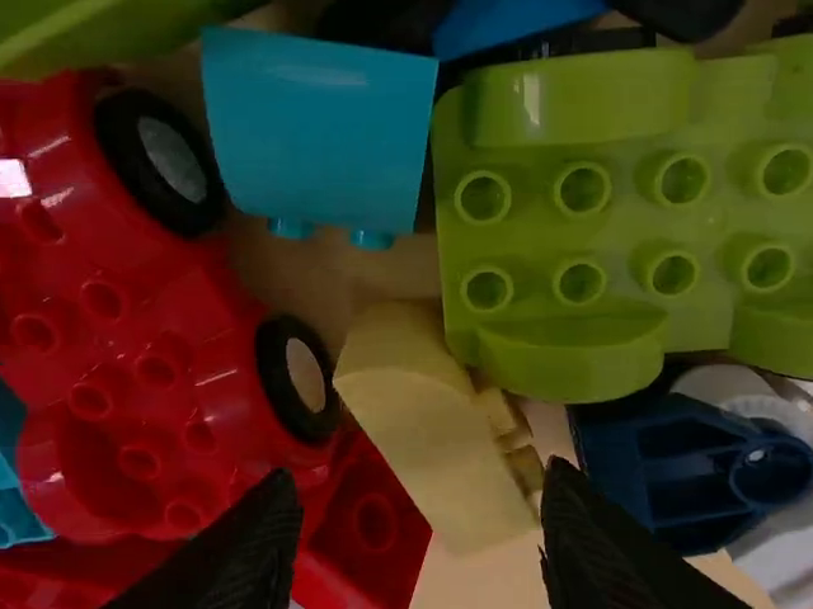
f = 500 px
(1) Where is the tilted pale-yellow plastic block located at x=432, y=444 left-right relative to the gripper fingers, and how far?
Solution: Just about 0.2 cm right.
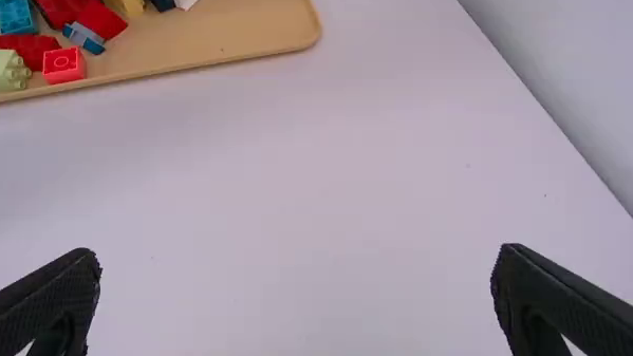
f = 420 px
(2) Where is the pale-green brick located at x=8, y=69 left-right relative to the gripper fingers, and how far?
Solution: Just about 27.0 cm left.
